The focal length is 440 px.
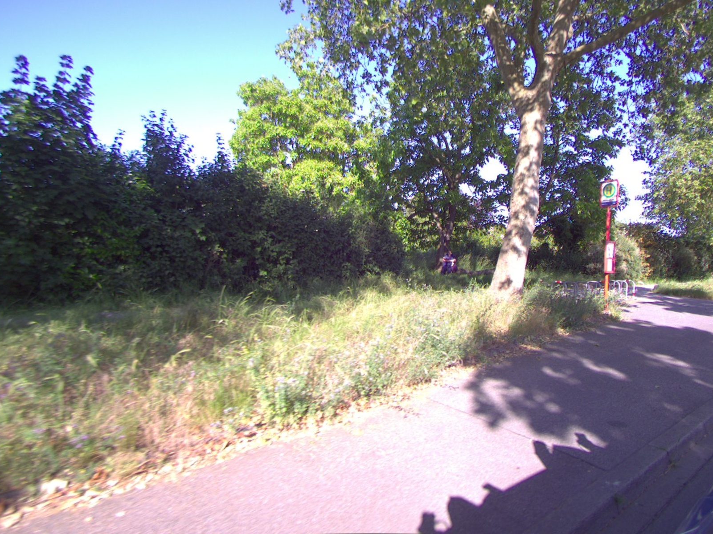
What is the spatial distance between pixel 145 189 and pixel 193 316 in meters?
4.87

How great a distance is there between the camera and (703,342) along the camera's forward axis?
7.47 m

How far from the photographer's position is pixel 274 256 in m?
10.8

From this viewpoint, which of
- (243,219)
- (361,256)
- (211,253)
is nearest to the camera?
(211,253)

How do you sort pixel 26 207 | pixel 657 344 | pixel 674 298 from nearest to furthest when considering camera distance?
pixel 657 344 → pixel 26 207 → pixel 674 298

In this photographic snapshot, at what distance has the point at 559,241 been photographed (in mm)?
27184

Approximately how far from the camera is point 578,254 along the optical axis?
23.1 m

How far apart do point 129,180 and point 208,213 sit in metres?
1.92

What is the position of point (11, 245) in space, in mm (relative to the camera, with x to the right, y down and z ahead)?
(-5970, -362, 7930)

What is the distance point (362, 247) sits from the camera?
12406mm

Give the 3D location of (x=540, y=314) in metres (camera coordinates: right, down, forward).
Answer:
(3.17, 0.78, 7.49)

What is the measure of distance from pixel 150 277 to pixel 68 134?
288 centimetres

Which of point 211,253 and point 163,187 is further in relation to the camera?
point 211,253

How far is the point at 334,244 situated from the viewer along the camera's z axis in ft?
39.3

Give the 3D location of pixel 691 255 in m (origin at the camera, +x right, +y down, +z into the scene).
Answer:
(23.93, -0.80, 30.60)

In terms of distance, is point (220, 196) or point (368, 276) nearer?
point (220, 196)

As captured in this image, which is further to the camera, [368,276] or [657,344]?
[368,276]

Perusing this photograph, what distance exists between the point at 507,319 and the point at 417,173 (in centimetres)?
1837

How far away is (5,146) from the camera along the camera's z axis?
807 cm

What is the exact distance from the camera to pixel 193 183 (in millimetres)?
9940

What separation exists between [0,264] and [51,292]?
89 cm

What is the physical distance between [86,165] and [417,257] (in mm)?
20424

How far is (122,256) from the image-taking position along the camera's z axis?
8977mm
